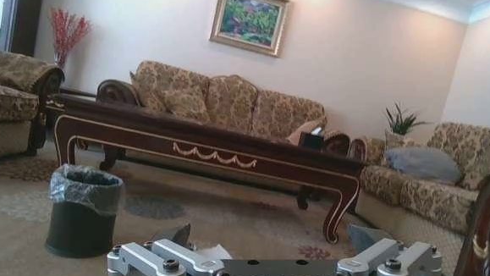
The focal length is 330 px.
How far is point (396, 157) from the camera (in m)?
2.39
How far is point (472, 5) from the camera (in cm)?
390.6
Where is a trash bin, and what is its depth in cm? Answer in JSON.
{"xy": [86, 194], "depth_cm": 109.0}
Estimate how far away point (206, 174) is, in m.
2.96
